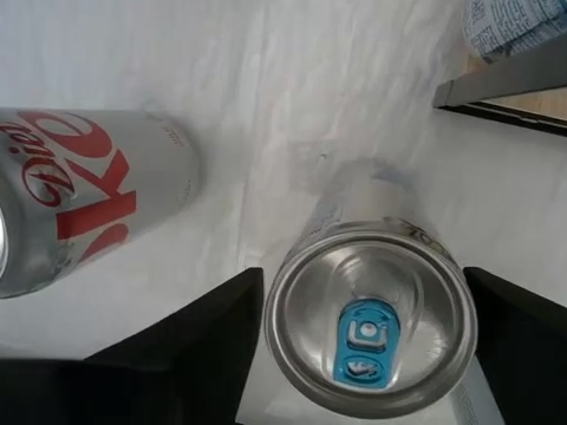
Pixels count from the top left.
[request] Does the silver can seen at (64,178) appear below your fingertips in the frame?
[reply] No.
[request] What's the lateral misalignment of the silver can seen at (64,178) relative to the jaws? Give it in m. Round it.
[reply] About 0.09 meters to the left.
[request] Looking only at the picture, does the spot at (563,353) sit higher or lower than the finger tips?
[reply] The spot at (563,353) is lower in the picture.
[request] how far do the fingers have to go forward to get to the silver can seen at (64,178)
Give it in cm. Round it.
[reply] Approximately 2 centimeters.
